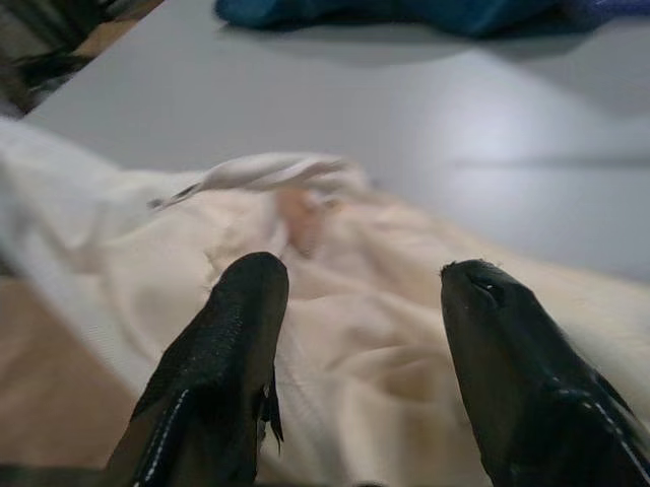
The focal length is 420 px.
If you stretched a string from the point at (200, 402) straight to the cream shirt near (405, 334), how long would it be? 0.078 m
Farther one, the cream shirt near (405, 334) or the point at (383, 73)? The point at (383, 73), I'd say.
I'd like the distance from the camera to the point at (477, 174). Its depth is about 0.206 m.
